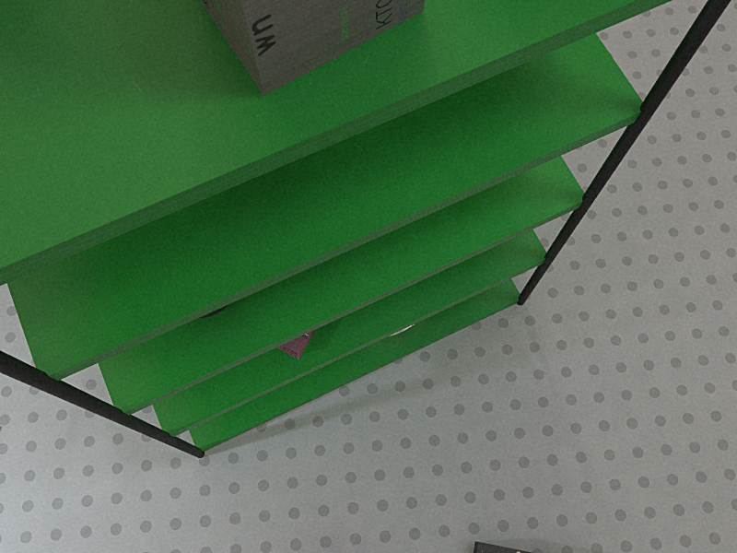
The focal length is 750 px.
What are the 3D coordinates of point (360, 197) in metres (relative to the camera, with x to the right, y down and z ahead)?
(-0.005, -0.055, 0.522)

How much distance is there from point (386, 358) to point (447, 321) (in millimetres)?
94

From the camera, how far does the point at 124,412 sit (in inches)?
24.85

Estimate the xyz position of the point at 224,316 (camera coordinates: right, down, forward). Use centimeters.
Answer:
(-12.6, 3.5, 65.7)

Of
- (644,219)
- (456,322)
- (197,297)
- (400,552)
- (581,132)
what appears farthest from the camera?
(644,219)

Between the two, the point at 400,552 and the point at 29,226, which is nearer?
the point at 29,226

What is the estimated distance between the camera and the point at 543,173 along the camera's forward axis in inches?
27.60

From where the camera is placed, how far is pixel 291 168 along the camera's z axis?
530 mm

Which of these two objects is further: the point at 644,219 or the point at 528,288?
the point at 644,219

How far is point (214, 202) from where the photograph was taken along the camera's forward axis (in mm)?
521

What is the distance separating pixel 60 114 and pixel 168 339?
1.033ft

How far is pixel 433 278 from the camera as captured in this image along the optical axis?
2.731ft

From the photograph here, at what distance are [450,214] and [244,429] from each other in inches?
16.45

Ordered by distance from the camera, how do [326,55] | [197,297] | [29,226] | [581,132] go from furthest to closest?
[581,132] > [197,297] > [326,55] > [29,226]

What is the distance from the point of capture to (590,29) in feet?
1.29

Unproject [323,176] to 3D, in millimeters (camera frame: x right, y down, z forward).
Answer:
(-31, -70, 528)

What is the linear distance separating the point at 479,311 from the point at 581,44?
474 mm

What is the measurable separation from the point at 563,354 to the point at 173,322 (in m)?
0.62

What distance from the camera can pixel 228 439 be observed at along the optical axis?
36.89 inches

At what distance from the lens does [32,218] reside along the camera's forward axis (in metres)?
0.35

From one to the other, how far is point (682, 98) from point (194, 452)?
84.4cm

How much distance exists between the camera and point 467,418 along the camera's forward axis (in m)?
0.95
